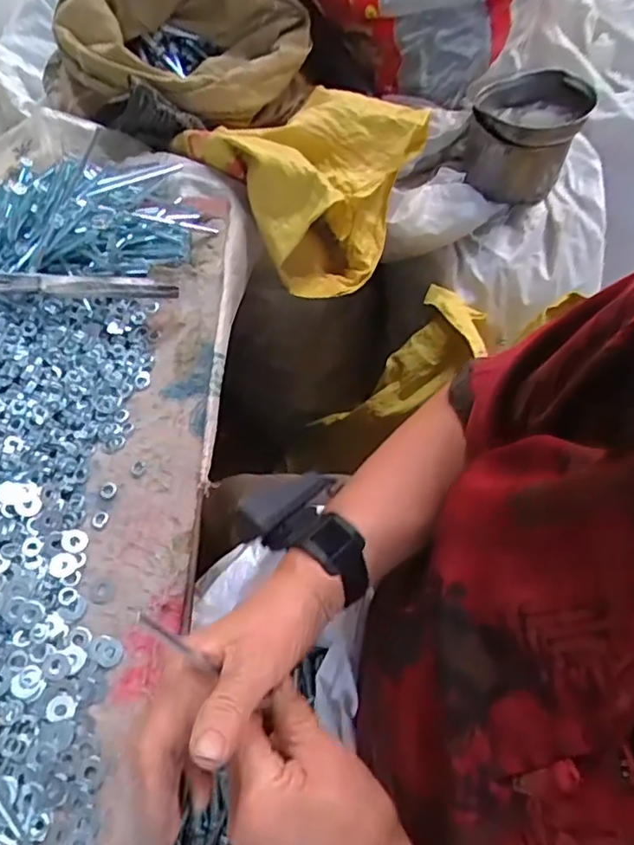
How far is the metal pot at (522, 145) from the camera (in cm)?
83.0
